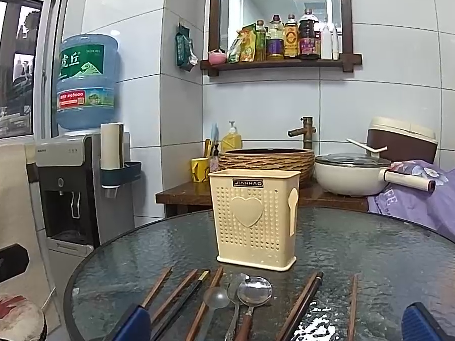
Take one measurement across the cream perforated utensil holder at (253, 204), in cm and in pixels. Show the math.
True size: about 16.4 cm
Opposite edges: (250, 265), (254, 170)
Size in pixels = sqrt((254 - 250)^2 + (265 - 170)^2) = 95 px
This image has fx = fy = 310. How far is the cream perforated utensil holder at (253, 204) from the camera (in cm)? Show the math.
Distance from the camera = focal length * true size / size in pixels = 310 * 16.4 / 95 = 53.5 cm
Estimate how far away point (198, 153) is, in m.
1.523
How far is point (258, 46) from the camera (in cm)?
131.3
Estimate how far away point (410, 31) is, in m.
1.220
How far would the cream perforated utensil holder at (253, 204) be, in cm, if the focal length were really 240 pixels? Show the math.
Distance from the camera = focal length * true size / size in pixels = 240 * 16.4 / 95 = 41.4 cm
